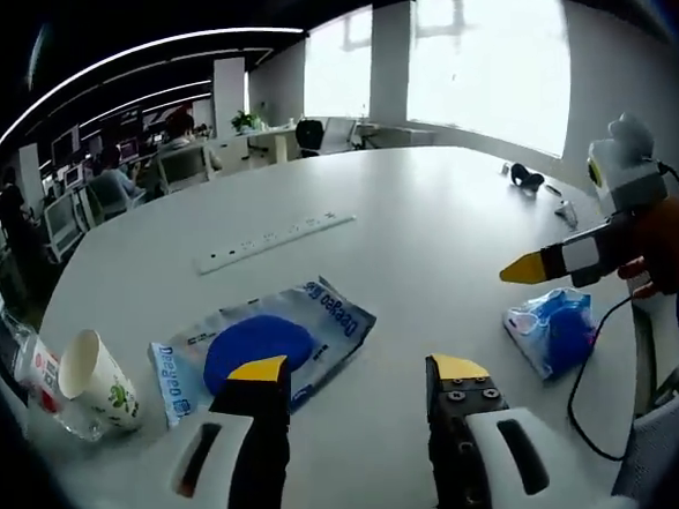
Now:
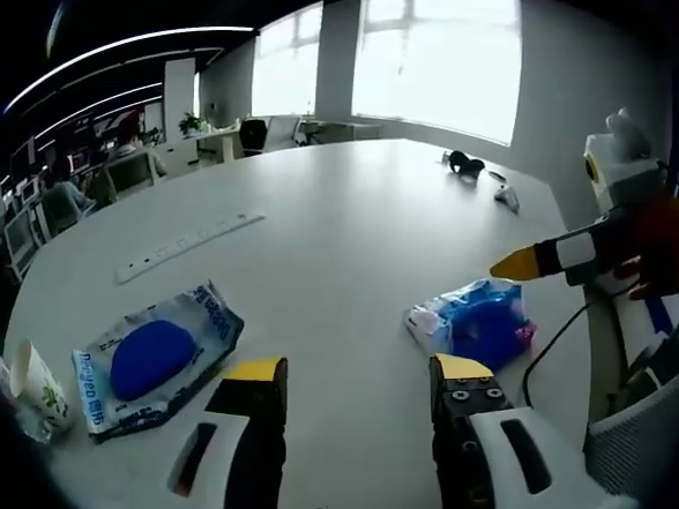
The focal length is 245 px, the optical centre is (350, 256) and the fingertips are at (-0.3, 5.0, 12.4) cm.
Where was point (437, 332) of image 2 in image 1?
[533, 332]
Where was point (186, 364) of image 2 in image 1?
[305, 360]
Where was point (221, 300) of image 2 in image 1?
[341, 297]
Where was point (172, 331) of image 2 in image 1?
[283, 327]
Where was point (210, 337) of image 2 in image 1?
[332, 334]
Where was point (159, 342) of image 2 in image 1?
[267, 337]
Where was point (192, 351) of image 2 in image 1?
[310, 347]
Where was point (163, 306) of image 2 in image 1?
[267, 301]
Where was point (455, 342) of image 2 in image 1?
[549, 341]
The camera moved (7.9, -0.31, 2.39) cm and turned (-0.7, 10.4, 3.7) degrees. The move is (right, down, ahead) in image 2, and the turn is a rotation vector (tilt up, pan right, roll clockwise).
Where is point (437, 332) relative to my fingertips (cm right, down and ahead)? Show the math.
Same point in image 1: (533, 332)
Lens distortion: too large to triangulate
Estimated depth ~ 19.8 cm
Right of the camera ~ 7.6 cm
Down from the camera ~ 6.6 cm
From the fingertips = (right, down, depth) - fingertips = (7.6, 6.6, 19.8) - (-0.3, 5.0, 12.4) = (7.9, 1.6, 7.4) cm
Between the fingers? no
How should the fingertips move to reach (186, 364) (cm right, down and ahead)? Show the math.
Same point in image 1: (305, 360)
Lens distortion: too large to triangulate
Estimated depth ~ 16.8 cm
Right of the camera ~ -14.8 cm
Down from the camera ~ 9.7 cm
From the fingertips = (right, down, depth) - fingertips = (-14.8, 9.7, 16.8) - (-0.3, 5.0, 12.4) = (-14.5, 4.7, 4.4) cm
Between the fingers? no
